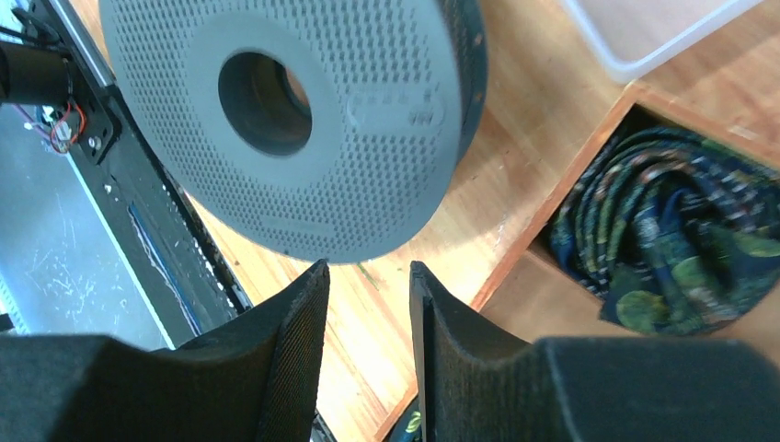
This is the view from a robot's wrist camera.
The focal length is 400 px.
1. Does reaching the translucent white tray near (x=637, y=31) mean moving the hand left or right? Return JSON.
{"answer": "right"}
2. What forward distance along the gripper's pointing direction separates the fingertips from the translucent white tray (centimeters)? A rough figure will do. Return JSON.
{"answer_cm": 12}
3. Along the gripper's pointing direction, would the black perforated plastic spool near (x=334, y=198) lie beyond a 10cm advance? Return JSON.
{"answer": false}
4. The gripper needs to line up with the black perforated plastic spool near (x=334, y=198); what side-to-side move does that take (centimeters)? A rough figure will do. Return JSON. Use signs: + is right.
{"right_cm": -2}
